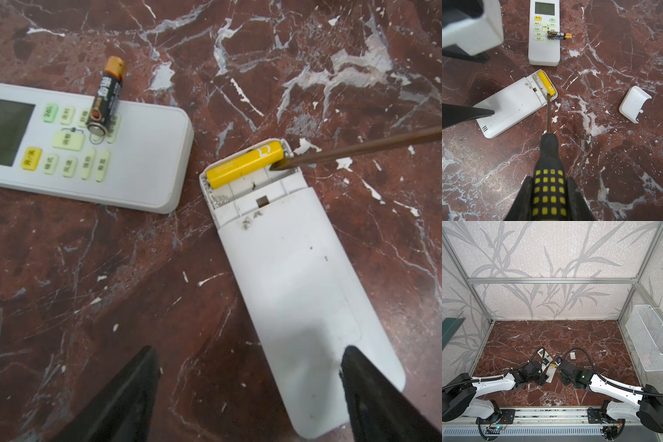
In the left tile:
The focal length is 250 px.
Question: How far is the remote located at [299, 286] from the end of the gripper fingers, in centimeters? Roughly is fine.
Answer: 4

